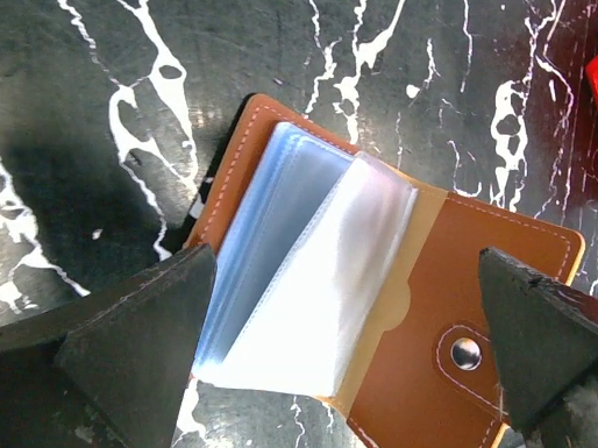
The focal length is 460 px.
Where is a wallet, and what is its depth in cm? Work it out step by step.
Location: (344, 304)
Endpoints: (318, 397), (414, 179)
Apparent size = √((414 − 318)² + (397 − 179)²) = 238 px
Real size ≈ 9.5 cm
Distance = focal length × real size / apparent size = 460 × 9.5 / 238 = 18.4 cm
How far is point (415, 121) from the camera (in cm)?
19.7
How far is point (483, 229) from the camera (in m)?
0.162
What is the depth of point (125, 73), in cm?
14.0
